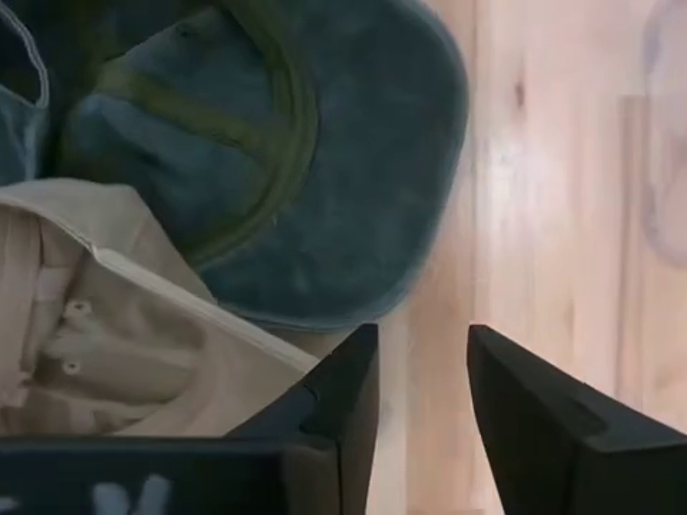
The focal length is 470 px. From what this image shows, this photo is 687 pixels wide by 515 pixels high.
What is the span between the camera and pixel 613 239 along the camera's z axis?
23.4 centimetres

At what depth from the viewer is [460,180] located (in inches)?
9.57

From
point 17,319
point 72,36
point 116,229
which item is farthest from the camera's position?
point 72,36

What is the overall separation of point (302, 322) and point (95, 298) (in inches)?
4.00

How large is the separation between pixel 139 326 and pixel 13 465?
0.216m

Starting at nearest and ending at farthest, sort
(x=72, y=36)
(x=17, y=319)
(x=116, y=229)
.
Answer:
(x=116, y=229)
(x=17, y=319)
(x=72, y=36)

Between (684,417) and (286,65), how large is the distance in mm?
281

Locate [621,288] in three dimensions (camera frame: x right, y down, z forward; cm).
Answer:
(14.8, 1.6, 23.4)

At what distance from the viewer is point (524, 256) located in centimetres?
23.9

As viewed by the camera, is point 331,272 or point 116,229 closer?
point 116,229

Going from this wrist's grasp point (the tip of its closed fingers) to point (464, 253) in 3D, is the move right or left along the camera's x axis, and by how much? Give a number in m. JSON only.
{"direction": "right", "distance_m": 0.045}

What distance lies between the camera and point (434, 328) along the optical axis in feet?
0.805

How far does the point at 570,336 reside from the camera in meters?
0.237

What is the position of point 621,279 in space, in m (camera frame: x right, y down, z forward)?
(0.148, 0.012, 0.234)

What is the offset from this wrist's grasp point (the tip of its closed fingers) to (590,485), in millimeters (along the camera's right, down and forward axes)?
(11, 9, -54)

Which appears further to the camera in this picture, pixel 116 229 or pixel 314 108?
pixel 314 108

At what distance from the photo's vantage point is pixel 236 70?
0.826ft

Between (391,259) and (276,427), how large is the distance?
0.189 m

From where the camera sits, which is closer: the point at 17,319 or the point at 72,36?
the point at 17,319

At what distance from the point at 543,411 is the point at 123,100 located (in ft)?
0.833

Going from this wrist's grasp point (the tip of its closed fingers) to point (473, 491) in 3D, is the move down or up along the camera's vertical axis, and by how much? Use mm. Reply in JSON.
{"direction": "down", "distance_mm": 107}

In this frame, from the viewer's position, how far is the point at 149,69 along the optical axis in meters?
0.250

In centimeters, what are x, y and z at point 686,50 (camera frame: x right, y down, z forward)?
(18.0, -10.9, 22.8)

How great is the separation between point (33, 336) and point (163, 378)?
6.1 cm

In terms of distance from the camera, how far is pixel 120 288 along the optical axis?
0.763 ft

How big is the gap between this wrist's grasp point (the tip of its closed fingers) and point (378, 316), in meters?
0.139

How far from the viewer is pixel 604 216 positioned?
0.234 metres
